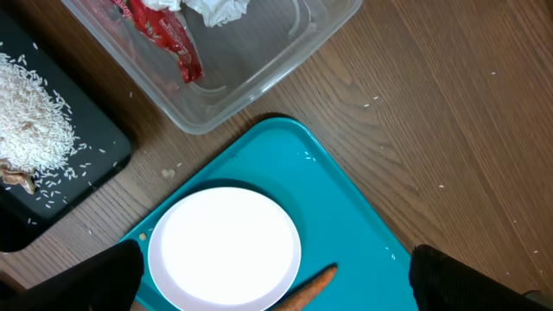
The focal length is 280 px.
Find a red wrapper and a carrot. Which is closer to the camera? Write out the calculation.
Red wrapper: at (158, 24), depth ≈ 26.5 cm
Carrot: at (302, 297), depth ≈ 37.8 cm
Comparison: 26.5 < 37.8
Closer: red wrapper
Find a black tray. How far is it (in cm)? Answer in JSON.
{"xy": [28, 218], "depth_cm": 32.4}
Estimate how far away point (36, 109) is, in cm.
29.2
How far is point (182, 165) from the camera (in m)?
0.336
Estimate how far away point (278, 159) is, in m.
0.345
